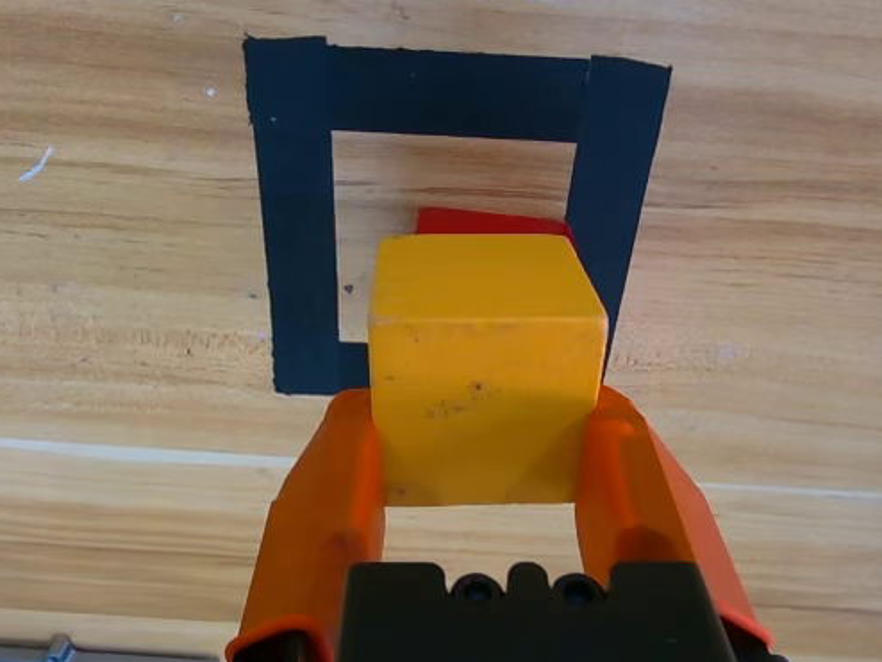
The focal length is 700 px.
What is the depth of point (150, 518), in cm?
25.3
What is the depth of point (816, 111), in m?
0.170
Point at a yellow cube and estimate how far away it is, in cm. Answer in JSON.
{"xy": [486, 322], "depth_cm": 11.7}
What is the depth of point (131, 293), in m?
0.203
